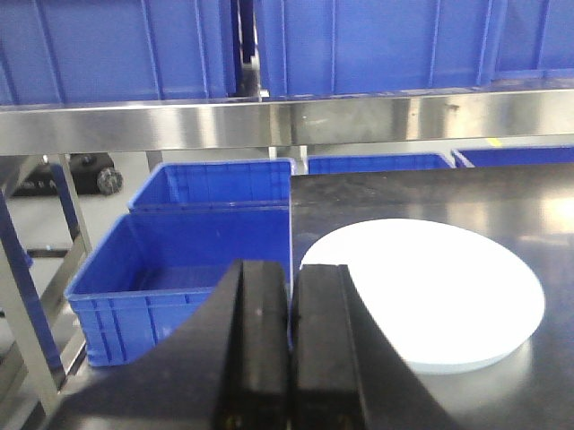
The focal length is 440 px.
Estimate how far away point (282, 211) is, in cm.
111.1
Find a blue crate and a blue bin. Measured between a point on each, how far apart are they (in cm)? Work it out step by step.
Blue crate: pixel (321, 47), depth: about 57.4 cm
Blue bin: pixel (405, 161), depth: about 129.5 cm
Gap in the image plane: about 33.2 cm
Depth gap = 129.5 - 57.4 = 72.1 cm
Straight-line distance = sqrt(gap in the image plane^2 + depth gap^2) = sqrt(33.2^2 + 72.1^2) = 79.4 cm
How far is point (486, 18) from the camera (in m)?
0.56
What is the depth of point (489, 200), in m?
0.51
